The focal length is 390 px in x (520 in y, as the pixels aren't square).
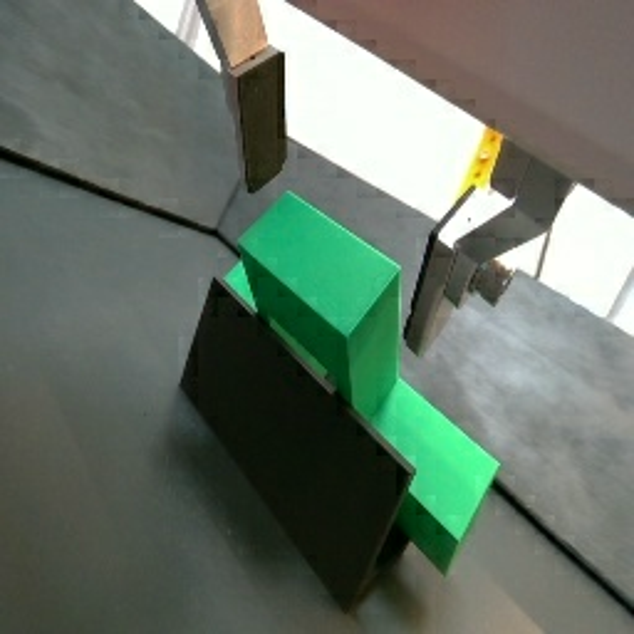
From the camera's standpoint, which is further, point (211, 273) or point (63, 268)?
point (211, 273)

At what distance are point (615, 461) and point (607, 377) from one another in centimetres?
6.8

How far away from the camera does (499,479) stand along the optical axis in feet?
1.07

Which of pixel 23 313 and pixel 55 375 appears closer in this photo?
pixel 55 375

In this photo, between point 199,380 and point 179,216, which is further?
point 179,216

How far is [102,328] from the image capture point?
0.21 m

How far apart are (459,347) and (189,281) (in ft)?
0.89

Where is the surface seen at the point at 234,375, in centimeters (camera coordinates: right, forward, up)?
(-3.6, 18.4, -2.0)

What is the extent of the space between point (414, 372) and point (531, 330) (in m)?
0.13

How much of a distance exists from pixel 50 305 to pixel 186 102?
38.9cm

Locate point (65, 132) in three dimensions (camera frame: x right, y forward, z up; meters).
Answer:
(-0.242, 0.381, 0.139)

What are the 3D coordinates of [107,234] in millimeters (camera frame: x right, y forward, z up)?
(-173, 330, 55)

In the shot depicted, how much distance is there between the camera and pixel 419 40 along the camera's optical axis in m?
0.07

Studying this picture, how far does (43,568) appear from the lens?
0.10 metres

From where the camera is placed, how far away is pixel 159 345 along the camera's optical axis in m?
0.23

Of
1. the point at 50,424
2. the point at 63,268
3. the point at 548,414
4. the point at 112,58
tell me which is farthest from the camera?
the point at 112,58

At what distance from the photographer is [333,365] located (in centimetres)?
14.9

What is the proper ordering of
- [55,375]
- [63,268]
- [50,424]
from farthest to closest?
1. [63,268]
2. [55,375]
3. [50,424]

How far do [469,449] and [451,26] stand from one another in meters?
0.13

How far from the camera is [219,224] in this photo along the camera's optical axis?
0.55 meters

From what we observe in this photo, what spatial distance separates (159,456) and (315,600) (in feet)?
0.24

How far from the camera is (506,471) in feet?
1.08

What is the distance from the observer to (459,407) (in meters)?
0.36
